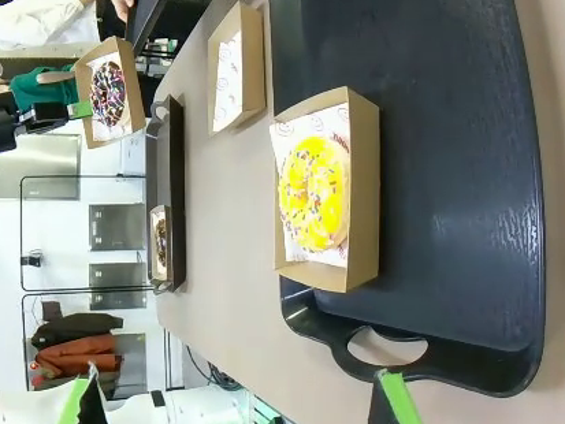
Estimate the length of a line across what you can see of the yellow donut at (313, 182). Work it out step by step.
Actual span ≈ 9.0 cm
Edge pixels: (313, 137), (313, 250)
Apparent span = 250 - 137 = 113 px
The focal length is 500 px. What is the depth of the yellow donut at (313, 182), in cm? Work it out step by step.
Distance from the camera = focal length · actual span / apparent span = 500 · 9.0 / 113 = 39.8 cm
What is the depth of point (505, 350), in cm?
24.0
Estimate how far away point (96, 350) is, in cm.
400.5
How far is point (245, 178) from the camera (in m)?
0.632
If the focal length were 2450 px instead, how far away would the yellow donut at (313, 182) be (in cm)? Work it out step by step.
Distance from the camera = focal length · actual span / apparent span = 2450 · 9.0 / 113 = 195.1 cm
